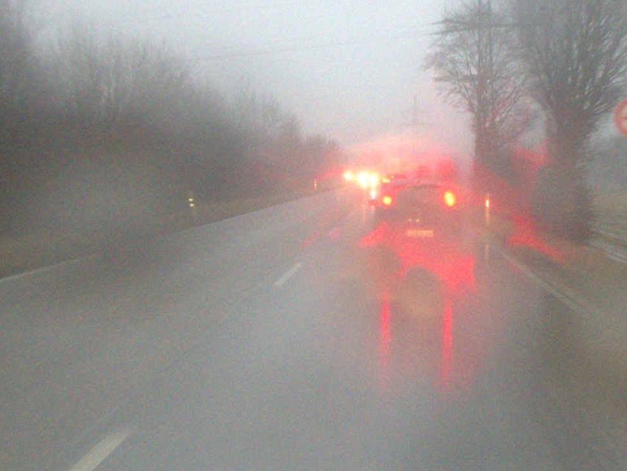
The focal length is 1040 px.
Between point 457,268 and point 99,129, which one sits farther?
point 99,129

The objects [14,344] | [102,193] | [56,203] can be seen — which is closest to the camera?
[14,344]

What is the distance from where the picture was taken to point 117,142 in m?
44.6

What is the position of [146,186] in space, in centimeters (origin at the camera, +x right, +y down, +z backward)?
(-697, -198, -4482)

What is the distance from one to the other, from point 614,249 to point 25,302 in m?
7.99

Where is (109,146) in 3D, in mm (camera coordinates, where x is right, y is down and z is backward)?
(-8469, -3588, -44689)

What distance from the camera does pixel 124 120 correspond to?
45.1m

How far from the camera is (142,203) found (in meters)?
43.5

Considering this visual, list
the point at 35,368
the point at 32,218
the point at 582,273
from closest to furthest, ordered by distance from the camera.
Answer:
1. the point at 35,368
2. the point at 582,273
3. the point at 32,218

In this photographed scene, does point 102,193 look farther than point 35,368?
Yes

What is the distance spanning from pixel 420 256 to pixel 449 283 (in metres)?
0.70

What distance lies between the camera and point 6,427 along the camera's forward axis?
22.0ft

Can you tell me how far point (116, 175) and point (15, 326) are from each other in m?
34.4

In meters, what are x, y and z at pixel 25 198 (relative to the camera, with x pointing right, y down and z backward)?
(-7.21, -0.90, -27.19)

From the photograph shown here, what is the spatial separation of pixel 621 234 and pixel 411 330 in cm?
451

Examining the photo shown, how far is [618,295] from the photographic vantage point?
13120mm

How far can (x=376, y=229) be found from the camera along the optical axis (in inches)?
720

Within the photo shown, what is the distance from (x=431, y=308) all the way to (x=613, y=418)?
13.1ft

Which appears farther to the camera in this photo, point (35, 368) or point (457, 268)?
point (457, 268)

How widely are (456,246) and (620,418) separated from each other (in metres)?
4.30

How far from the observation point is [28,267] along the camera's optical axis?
17.7 m

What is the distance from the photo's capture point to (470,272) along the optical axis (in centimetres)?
1800

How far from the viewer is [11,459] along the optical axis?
5.94 meters
